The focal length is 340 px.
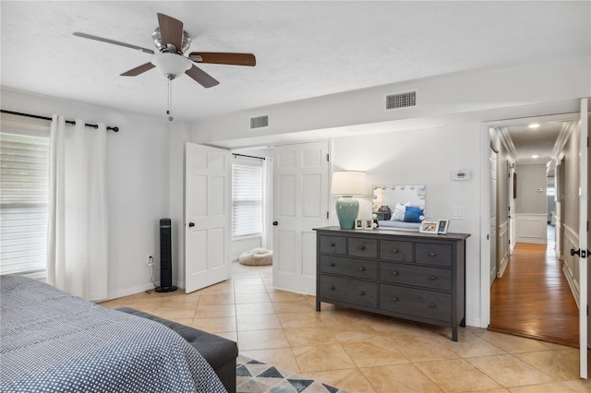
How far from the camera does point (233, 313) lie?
3807mm

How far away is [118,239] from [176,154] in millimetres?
1399

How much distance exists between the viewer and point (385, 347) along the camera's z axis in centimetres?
294

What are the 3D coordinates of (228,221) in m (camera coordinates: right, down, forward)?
(-1.03, 0.39, 5.24)

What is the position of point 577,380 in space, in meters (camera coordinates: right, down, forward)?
(2.00, 1.31, 2.41)

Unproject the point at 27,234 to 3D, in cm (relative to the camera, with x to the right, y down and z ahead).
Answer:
(-287, 41, 363)

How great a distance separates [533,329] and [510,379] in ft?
3.79

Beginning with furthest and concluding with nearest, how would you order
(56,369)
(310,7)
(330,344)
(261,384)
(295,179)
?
(295,179) > (330,344) > (261,384) > (310,7) > (56,369)

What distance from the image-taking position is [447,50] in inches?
98.9

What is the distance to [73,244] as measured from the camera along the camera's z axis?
12.7 feet

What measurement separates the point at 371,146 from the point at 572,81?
6.31 feet

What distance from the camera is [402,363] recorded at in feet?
8.74

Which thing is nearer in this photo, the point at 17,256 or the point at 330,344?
the point at 330,344

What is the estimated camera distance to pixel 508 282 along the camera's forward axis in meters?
5.10

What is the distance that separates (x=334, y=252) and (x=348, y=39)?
2224 millimetres

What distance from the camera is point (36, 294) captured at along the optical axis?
2119mm

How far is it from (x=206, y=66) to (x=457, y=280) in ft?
9.57

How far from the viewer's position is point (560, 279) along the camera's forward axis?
206 inches

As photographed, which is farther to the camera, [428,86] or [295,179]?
[295,179]

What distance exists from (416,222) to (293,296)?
185cm

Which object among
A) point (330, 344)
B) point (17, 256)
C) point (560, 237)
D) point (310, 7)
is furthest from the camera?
point (560, 237)

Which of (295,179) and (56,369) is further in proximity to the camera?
(295,179)

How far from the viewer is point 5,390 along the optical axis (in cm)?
111
